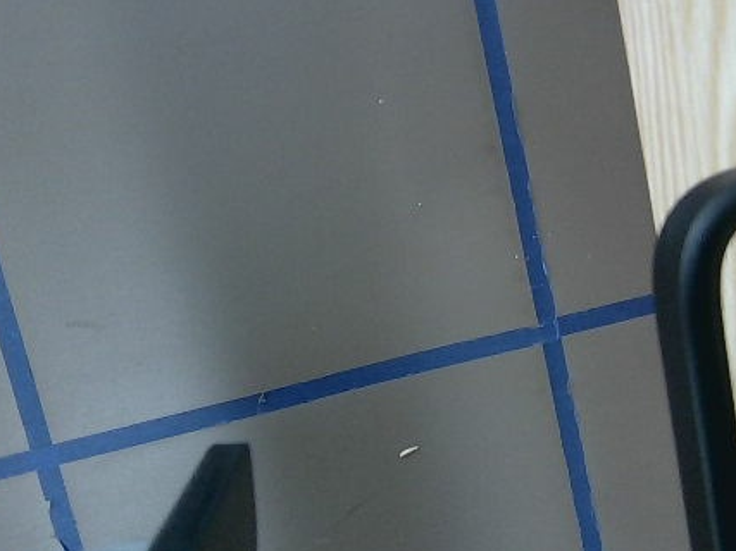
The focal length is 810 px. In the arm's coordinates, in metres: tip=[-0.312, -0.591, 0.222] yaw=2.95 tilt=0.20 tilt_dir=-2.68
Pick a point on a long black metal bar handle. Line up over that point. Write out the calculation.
Long black metal bar handle: at (704, 221)
Where the gripper would land: (397, 313)
Gap right in the picture: about 0.031 m
Gap up in the picture: about 0.048 m
Picture right, in the arm's axes = (cos(yaw), sin(yaw)) = (cos(2.95), sin(2.95)) = (-0.982, 0.190)
Picture up, in the arm's axes = (-sin(yaw), cos(yaw)) = (-0.190, -0.982)
Move = gap right * picture right + gap up * picture up = 0.031 * (-0.982, 0.190) + 0.048 * (-0.190, -0.982) = (-0.040, -0.041) m
Goal = tip + move = (-0.312, -0.591) + (-0.040, -0.041) = (-0.352, -0.632) m
Length of the move = sqrt((-0.040)^2 + (-0.041)^2) = 0.057 m
Lined up before the move (within 0.02 m)? 0.057 >= 0.02, so no
